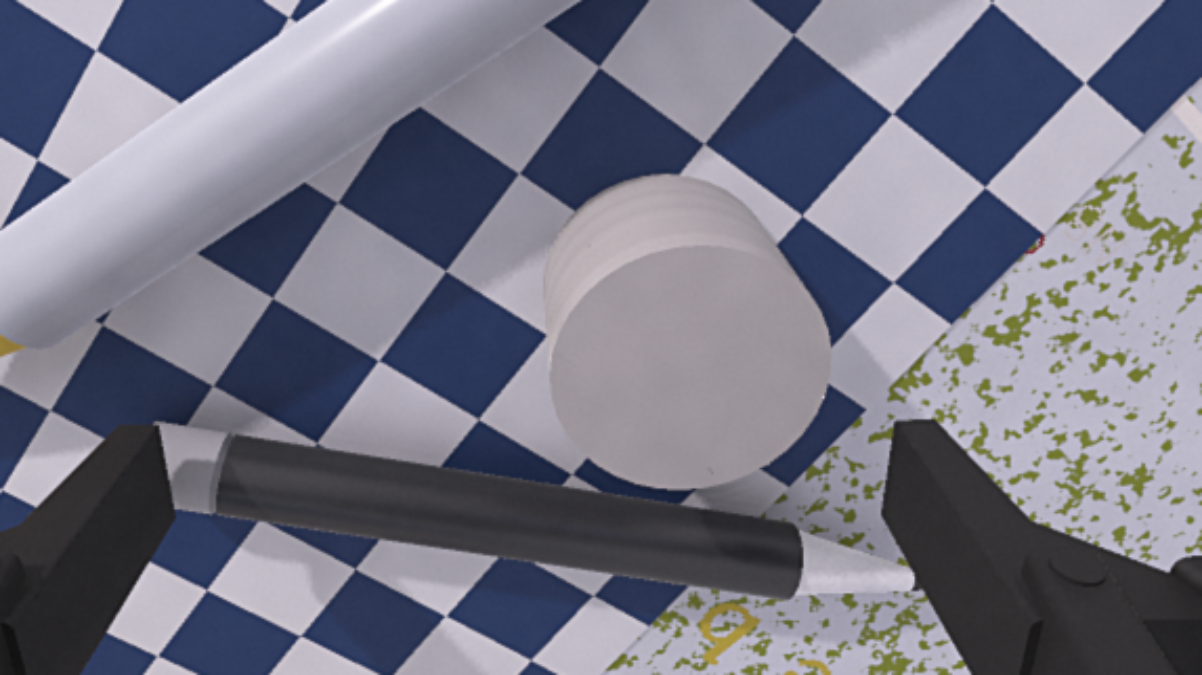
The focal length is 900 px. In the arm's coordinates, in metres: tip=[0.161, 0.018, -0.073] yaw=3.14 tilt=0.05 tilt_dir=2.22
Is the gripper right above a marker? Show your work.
Marker: at (510, 518)
Going straight down, the gripper lands at: (523, 403)
Offset right in the picture ≈ -0.002 m
Offset up in the picture ≈ -0.012 m
Picture right, in the arm's axes = (cos(yaw), sin(yaw)) = (cos(3.14), sin(3.14)) = (-1.000, 0.002)
Picture up, in the arm's axes = (-sin(yaw), cos(yaw)) = (-0.002, -1.000)
Move = offset right × picture right + offset up × picture up = -0.002 × (-1.000, 0.002) + (-0.012) × (-0.002, -1.000) = (0.002, 0.012) m
Target = tip + move = (0.161, 0.018) + (0.002, 0.012) = (0.163, 0.030) m
Length of the move = √(0.002² + 0.012²) = 0.012 m
Lined up (within 0.02 m)? 0.012 < 0.02, so yes
